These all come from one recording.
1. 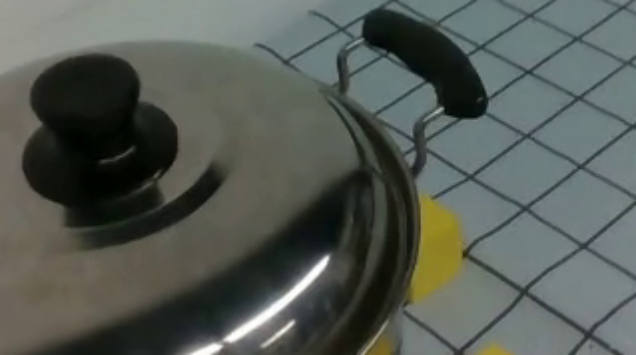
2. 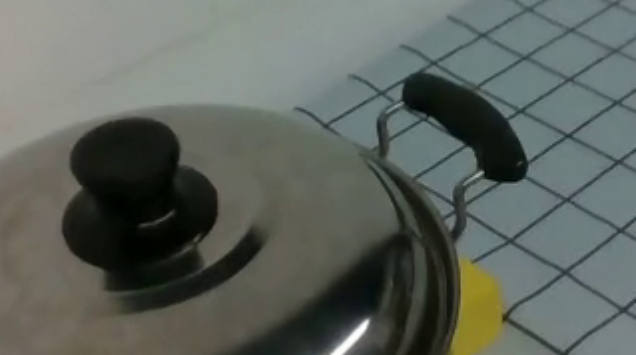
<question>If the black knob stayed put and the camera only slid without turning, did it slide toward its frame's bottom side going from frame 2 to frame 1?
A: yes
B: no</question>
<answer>A</answer>
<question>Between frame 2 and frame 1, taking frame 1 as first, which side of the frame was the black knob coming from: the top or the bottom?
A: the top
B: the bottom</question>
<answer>A</answer>
